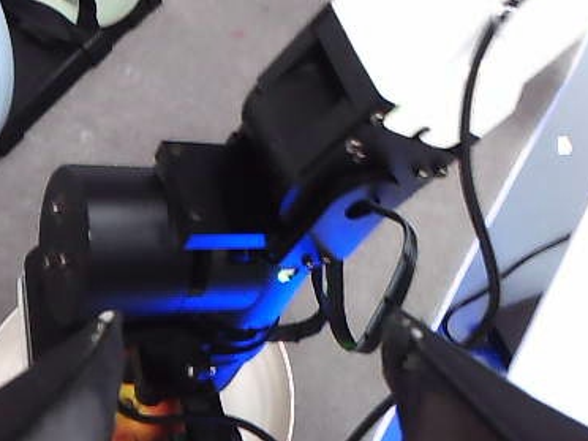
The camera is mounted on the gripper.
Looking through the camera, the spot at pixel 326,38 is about 9.5 inches away.
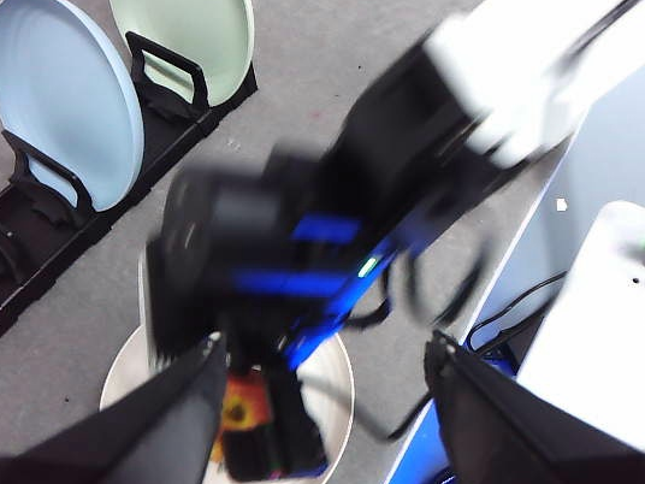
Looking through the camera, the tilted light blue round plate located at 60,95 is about 20.5 inches away.
